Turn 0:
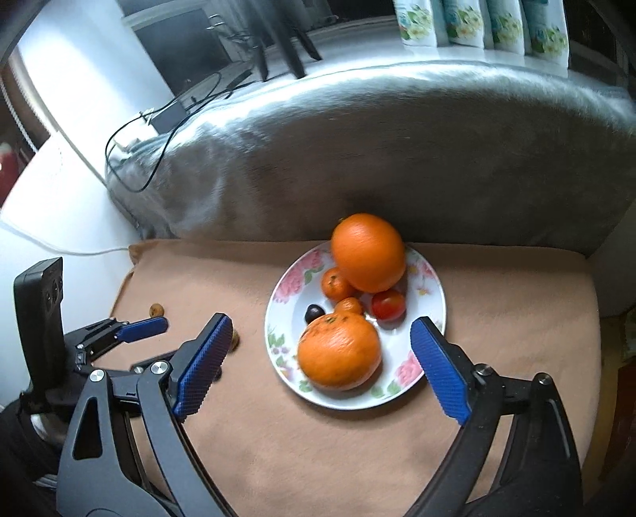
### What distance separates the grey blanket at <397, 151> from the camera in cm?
about 17.0cm

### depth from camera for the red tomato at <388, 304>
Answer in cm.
about 21.9cm

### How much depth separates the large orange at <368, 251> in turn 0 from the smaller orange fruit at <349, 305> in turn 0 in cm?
about 3.4cm

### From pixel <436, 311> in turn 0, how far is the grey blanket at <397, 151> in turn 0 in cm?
about 14.0cm

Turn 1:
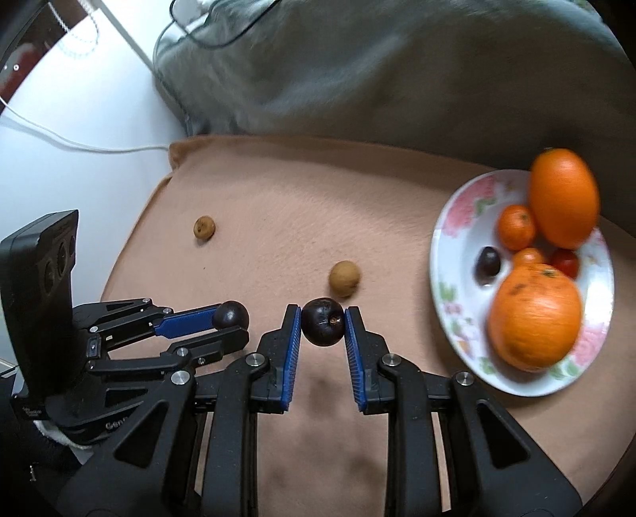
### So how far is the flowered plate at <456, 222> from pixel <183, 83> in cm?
about 41.4cm

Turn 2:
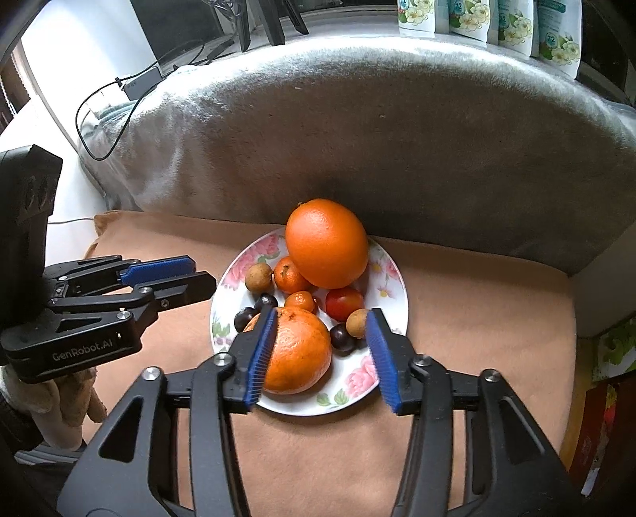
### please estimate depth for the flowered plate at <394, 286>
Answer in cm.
about 19.8cm

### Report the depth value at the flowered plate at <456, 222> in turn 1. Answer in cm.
about 16.5cm

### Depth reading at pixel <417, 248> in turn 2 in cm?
about 23.0cm

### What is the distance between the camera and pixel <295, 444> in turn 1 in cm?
about 15.9cm

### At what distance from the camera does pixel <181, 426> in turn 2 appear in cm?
about 18.5cm

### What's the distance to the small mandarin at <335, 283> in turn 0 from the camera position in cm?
about 24.5cm

